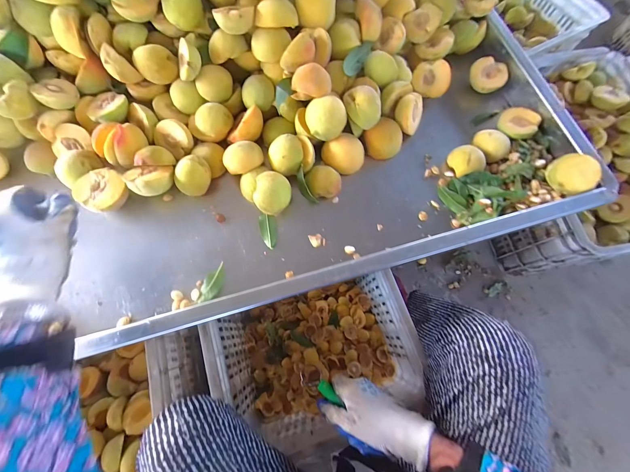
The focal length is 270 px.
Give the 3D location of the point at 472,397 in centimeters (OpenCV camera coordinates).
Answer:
(18.4, 18.9, 32.2)

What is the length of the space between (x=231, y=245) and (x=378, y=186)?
9.67 inches

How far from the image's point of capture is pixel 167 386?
488mm

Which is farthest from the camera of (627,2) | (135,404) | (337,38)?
(627,2)

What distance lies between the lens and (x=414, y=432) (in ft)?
1.043

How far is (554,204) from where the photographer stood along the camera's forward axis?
364 millimetres

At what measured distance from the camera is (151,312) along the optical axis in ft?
1.230

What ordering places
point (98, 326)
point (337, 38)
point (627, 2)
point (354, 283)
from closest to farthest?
point (98, 326) < point (337, 38) < point (354, 283) < point (627, 2)

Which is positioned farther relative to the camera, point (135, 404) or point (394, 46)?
point (135, 404)

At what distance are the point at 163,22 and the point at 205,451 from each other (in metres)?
0.584

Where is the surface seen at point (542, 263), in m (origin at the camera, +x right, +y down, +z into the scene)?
(0.585, 0.071, 0.708)

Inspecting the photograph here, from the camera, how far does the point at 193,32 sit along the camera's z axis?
414 millimetres

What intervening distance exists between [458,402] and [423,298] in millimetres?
258

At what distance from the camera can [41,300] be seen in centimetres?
23.8

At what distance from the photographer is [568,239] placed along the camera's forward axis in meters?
0.610

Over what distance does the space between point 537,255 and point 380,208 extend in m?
0.556

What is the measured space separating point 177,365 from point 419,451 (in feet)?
1.560

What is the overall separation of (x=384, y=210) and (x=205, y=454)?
15.07 inches

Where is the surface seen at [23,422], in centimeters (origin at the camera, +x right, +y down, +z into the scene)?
(-20.9, 13.4, 19.7)

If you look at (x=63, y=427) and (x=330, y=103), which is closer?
(x=63, y=427)

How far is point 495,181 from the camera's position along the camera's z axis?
428 mm

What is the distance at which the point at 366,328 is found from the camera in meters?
0.657

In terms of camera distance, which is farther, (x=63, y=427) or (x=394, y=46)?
(x=394, y=46)
